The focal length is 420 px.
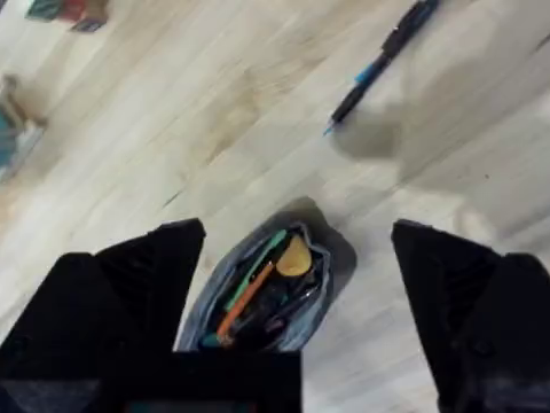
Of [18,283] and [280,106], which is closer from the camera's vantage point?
[280,106]

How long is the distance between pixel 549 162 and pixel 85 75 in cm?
48.7

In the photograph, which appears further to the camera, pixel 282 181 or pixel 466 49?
pixel 282 181

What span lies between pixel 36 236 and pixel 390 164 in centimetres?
49.7

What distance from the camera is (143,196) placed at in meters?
0.504

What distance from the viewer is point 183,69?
442mm

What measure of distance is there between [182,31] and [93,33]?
11.9 centimetres

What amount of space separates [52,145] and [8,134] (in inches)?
1.98

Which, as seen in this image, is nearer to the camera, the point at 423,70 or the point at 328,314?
the point at 423,70

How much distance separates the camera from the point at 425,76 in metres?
0.349

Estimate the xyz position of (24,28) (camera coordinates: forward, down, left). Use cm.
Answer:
(51.8, -21.6, 30.2)

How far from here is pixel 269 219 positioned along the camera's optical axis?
0.443m

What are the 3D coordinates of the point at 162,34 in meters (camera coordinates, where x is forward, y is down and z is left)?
(0.443, -0.180, 0.118)

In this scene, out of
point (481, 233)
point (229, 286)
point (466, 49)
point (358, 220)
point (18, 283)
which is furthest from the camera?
point (18, 283)

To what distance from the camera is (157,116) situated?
1.540 feet

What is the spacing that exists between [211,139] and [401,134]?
0.647 feet

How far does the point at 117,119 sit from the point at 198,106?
0.113 metres

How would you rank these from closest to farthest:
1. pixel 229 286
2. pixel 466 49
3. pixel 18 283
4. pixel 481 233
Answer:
pixel 466 49
pixel 481 233
pixel 229 286
pixel 18 283

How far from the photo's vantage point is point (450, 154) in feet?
1.166

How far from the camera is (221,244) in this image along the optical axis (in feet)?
1.564

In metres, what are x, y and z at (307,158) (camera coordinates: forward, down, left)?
(0.410, -0.047, -0.032)

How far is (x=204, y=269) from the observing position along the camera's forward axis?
49.4 centimetres

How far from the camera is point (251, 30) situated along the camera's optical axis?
1.318ft
